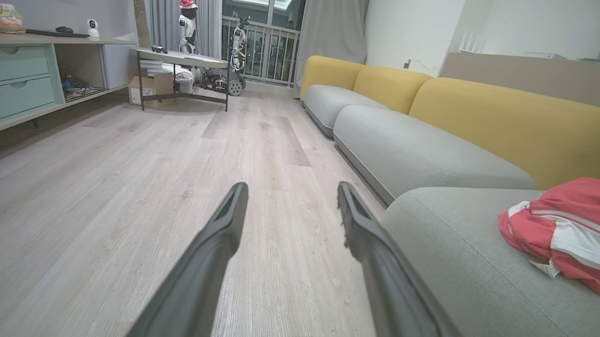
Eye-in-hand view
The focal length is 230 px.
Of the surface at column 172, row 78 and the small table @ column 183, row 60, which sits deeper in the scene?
the surface at column 172, row 78
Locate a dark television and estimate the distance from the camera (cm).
no dark television in this image
